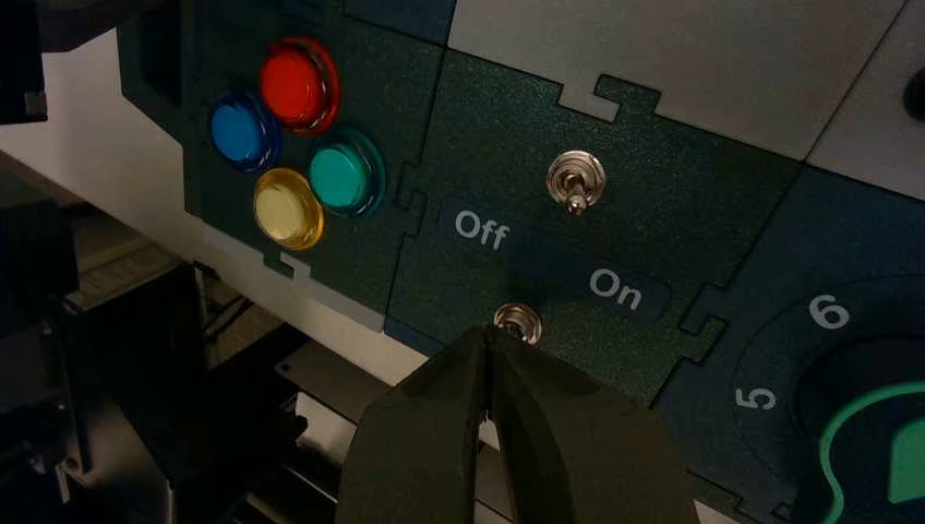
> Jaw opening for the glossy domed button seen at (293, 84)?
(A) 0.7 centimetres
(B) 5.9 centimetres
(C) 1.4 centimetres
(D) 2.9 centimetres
D
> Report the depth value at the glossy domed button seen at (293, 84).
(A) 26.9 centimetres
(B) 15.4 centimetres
B
